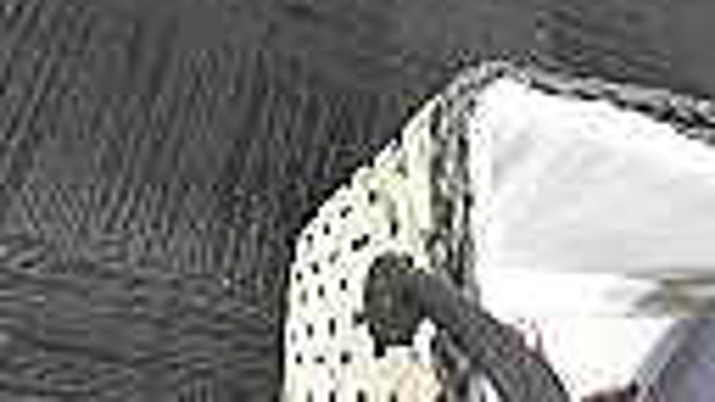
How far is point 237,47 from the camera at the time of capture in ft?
1.128

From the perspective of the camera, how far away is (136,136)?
0.294m

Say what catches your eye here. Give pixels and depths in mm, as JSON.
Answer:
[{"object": "basket", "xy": [354, 365], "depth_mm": 194}]

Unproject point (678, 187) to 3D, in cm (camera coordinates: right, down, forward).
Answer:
(13.6, -0.6, 22.1)

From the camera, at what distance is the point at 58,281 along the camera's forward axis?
9.80 inches

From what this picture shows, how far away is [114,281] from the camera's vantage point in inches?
10.21

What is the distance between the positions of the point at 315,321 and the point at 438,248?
0.110 metres

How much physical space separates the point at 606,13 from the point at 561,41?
0.082m

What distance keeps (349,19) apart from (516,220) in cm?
21.9

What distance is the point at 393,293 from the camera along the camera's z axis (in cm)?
14.5

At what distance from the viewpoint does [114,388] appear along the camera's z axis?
240 mm

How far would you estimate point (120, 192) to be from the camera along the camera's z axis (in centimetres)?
27.8

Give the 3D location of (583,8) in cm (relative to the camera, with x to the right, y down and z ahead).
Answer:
(21.7, -18.5, 50.9)

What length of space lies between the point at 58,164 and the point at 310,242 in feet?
0.482

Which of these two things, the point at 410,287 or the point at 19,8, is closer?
the point at 410,287

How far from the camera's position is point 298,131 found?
1.109 feet

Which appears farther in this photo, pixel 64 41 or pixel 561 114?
pixel 64 41
